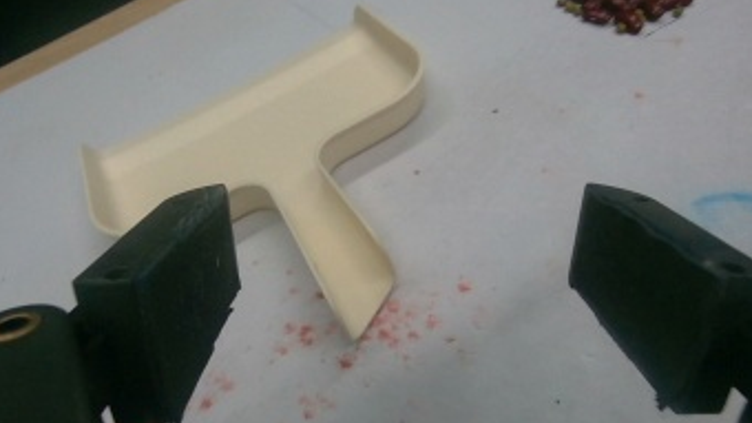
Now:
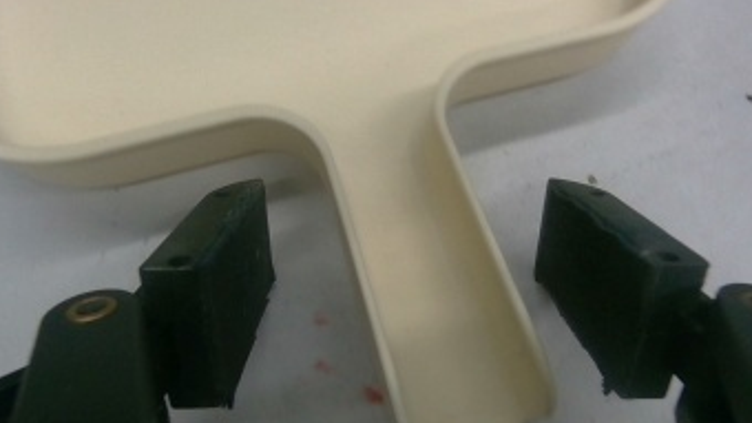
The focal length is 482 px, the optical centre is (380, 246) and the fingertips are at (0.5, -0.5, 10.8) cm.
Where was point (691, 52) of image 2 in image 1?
[460, 101]
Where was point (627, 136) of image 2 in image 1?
[432, 148]
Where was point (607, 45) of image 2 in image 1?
[408, 105]
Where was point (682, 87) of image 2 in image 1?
[458, 116]
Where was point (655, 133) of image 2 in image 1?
[447, 142]
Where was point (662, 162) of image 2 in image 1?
[452, 154]
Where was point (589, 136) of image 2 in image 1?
[413, 154]
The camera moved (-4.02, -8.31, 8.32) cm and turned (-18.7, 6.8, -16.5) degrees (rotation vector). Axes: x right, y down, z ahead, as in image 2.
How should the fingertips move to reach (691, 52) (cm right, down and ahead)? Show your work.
In image 1: (460, 101)
Lens distortion: small
With the camera's turn undone = (460, 101) rotated by (18.7, -6.8, 16.5) degrees = (478, -63)
Parallax in x = 478 − 691 = -213 px
Pixels from centre = 478 − 380 = 98 px
Depth = (focal length × move right − pixels from centre × move ahead) ÷ parallax = (482 × (-4.02) − 98 × 8.32) ÷ (-213) = (-1937.64 − 815.36) ÷ (-213) = -2753 ÷ (-213) = 12.9 cm
Right of the camera = (x − centre x) × depth ÷ focal length = (691 − 380) × 12.9 ÷ 482 = 8.3 cm
Down from the camera = (y − centre y) × depth ÷ focal length = (52 − 246) × 12.9 ÷ 482 = -5.2 cm
Offset = (right, down, depth) − fingertips = (8.3, -5.2, 12.9) − (0.5, -0.5, 10.8) = (7.8, -4.7, 2.1) cm
Between the fingers? no
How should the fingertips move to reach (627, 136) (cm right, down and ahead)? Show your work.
In image 1: (432, 148)
Lens distortion: small
With the camera's turn undone = (432, 148) rotated by (18.7, -6.8, 16.5) degrees = (431, -16)
Parallax in x = 431 − 627 = -196 px
Pixels from centre = 431 − 380 = 51 px
Depth = (focal length × move right − pixels from centre × move ahead) ÷ parallax = (482 × (-4.02) − 51 × 8.32) ÷ (-196) = (-1937.64 − 424.32) ÷ (-196) = -2361.96 ÷ (-196) = 12.1 cm
Right of the camera = (x − centre x) × depth ÷ focal length = (627 − 380) × 12.1 ÷ 482 = 6.2 cm
Down from the camera = (y − centre y) × depth ÷ focal length = (136 − 246) × 12.1 ÷ 482 = -2.8 cm
Offset = (right, down, depth) − fingertips = (6.2, -2.8, 12.1) − (0.5, -0.5, 10.8) = (5.7, -2.3, 1.3) cm
Between the fingers? no
